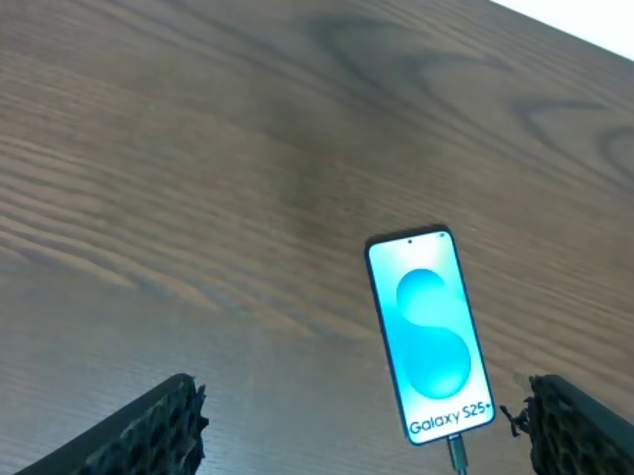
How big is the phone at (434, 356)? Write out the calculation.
Physical size ≈ 16.2 cm
Edges: (407, 230), (452, 434)
Size in the image = sqrt((452 - 407)^2 + (434 - 230)^2) = 209 px
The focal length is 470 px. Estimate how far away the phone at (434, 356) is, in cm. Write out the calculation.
Distance from the camera = focal length * physical size / size in the image = 470 * 16.2 / 209 = 36.4 cm
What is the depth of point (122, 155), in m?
0.345
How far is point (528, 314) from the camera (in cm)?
39.6
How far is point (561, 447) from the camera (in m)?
0.081
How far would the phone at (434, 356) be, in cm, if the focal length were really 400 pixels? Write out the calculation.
Distance from the camera = focal length * physical size / size in the image = 400 * 16.2 / 209 = 31.0 cm
